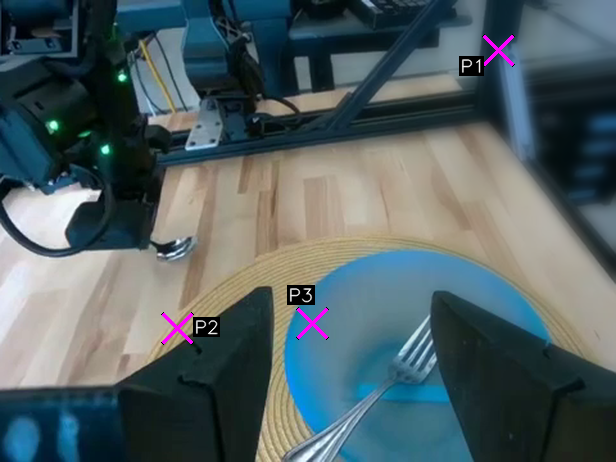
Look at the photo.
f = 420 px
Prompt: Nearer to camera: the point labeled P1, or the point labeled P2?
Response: The point labeled P2.

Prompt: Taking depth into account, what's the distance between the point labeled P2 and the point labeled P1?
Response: About 50.7 centimeters.

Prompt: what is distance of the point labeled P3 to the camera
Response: About 31.0 centimeters.

